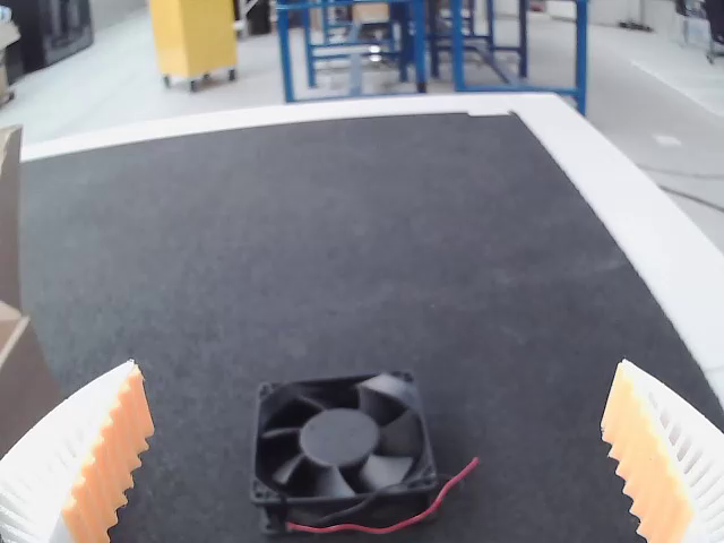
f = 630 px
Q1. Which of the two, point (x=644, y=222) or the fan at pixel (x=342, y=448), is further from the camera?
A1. Point (x=644, y=222)

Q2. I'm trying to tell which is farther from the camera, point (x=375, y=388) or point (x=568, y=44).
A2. Point (x=568, y=44)

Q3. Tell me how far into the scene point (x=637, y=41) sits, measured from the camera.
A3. 660.5 cm

